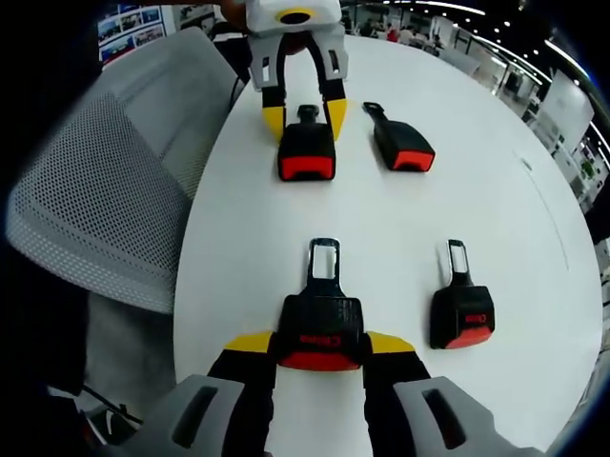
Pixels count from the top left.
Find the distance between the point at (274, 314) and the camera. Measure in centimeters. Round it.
It's 13cm away.

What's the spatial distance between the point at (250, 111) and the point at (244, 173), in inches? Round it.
Around 6in.

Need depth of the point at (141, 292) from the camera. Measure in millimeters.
It's about 115mm away.

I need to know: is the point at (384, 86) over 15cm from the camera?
Yep

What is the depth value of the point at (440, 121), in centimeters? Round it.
26cm.

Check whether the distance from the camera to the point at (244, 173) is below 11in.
Yep

